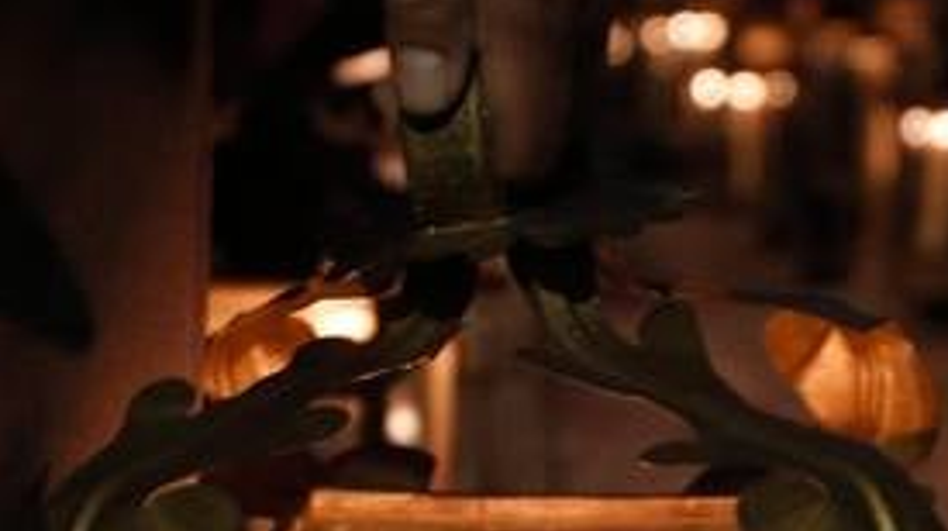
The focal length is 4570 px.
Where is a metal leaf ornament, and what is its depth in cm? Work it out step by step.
Location: (418, 308)
Edge pixels: (74, 474), (922, 446)
Size in pixels = sqrt((922 - 74)^2 + (474 - 446)^2) = 848 px
Real size: about 24.9 cm
Depth = focal length * real size / size in pixels = 4570 * 24.9 / 848 = 134.2 cm
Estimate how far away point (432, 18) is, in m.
1.43
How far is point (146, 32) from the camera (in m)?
1.56
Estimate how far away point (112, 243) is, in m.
1.55
